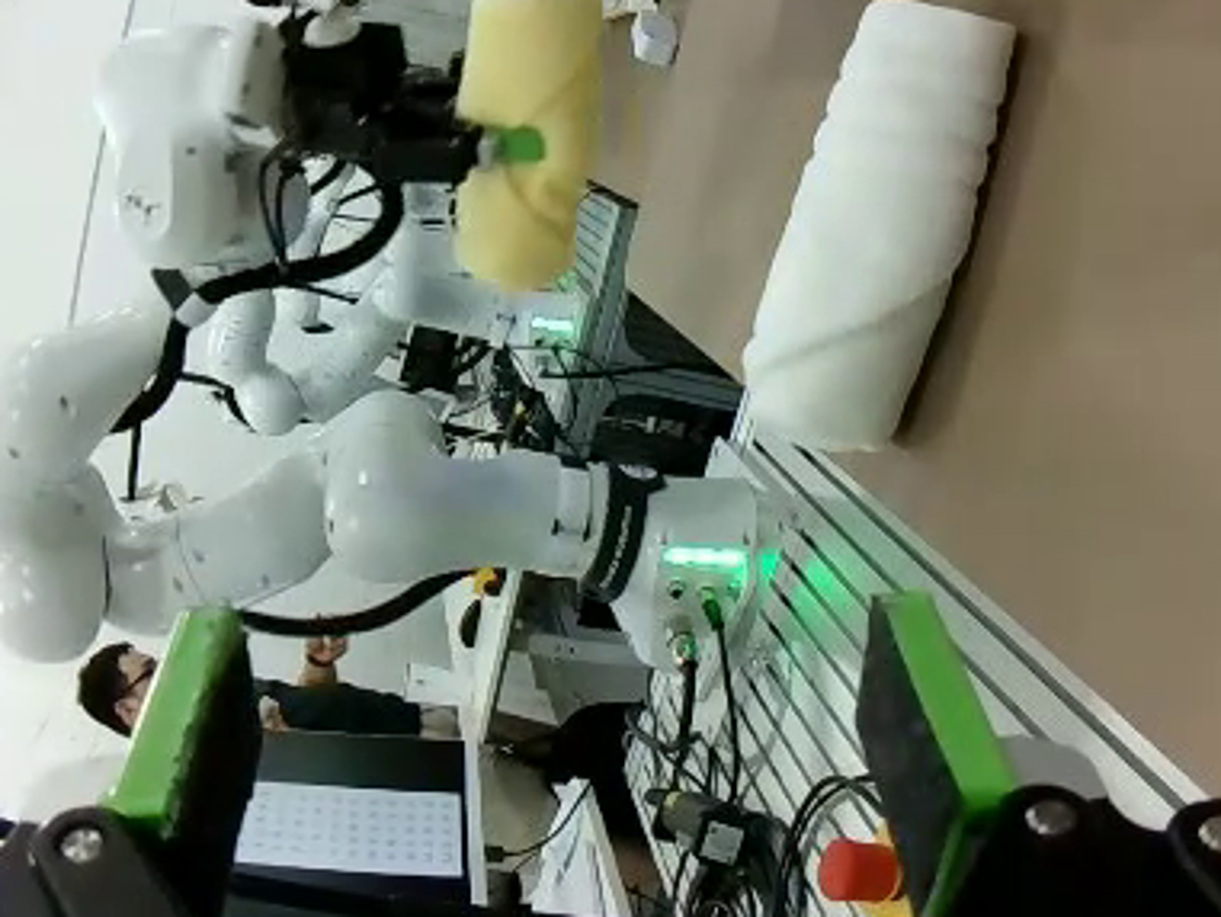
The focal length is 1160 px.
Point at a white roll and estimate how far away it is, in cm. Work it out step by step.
Pixel: (873, 248)
Edge pixels: (807, 443), (951, 11)
Apparent size = √((951 - 807)² + (443 - 11)²) = 455 px
True size ≈ 21.1 cm
Depth = focal length × true size / apparent size = 1160 × 21.1 / 455 = 53.8 cm
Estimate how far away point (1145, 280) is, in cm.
39.5
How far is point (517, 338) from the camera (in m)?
2.322
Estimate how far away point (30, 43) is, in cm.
478.1
